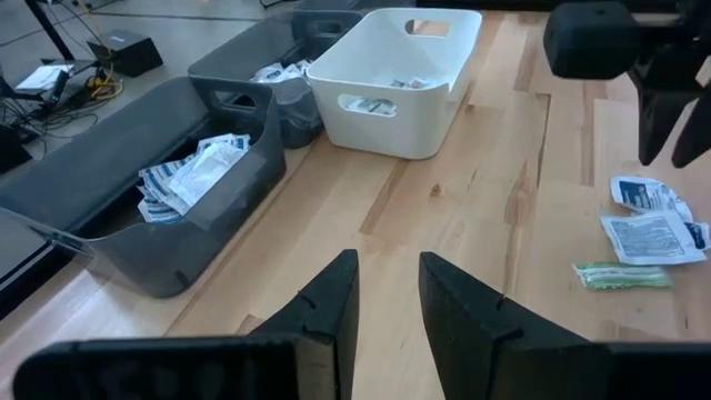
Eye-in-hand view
### Is the gap between the fingertips and the white packet seen at (650, 237) smaller than 0.53 metres? Write 1 for yes and 0 for no.
1

### Right or left: which way to slide the gripper toward the dark bin seen at (72, 199)?
left

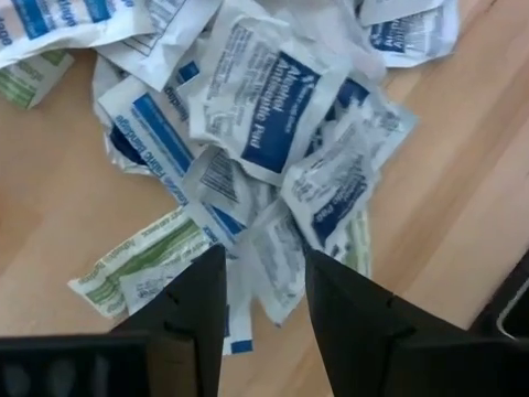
### Is the gap between the fingertips and the blue-printed alcohol wipe packet seen at (414, 39) smaller than 0.05 metres? Write 1 for yes and 0 for no.
0

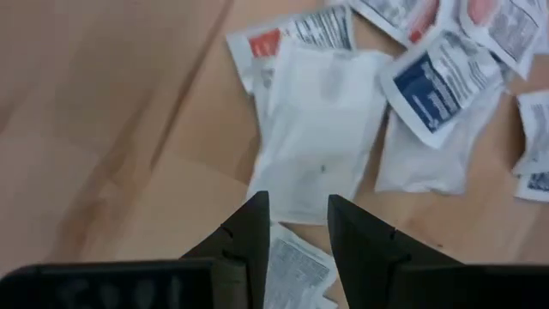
### Is the gap between the fingertips and the thin white packet seen at (533, 164) smaller than 0.07 metres? Write 1 for yes and 0 for no.
0

